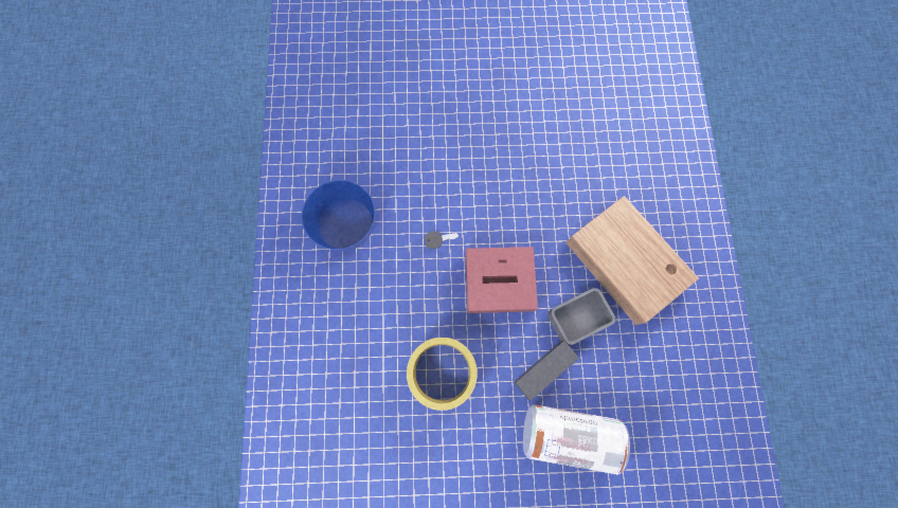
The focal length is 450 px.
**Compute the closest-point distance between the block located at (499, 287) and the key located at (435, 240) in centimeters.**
~3 centimeters

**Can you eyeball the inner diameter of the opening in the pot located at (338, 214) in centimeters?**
~10 centimeters

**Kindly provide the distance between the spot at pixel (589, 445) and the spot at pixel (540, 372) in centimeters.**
~11 centimeters

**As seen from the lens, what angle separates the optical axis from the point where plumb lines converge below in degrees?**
~14°

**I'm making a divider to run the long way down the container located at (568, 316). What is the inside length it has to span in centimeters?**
~7 centimeters

